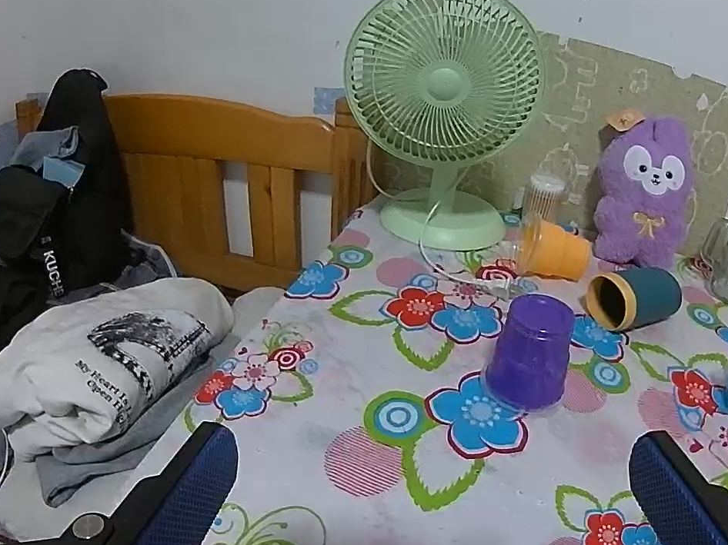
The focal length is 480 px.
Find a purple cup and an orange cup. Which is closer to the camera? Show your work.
Purple cup: at (525, 373), depth ≈ 35.1 cm
Orange cup: at (551, 252), depth ≈ 52.8 cm
Comparison: 35.1 < 52.8
Answer: purple cup
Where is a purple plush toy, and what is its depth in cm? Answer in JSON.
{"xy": [646, 165], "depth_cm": 57.4}
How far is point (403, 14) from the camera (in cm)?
42.4
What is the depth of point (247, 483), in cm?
28.3
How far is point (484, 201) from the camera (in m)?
0.690
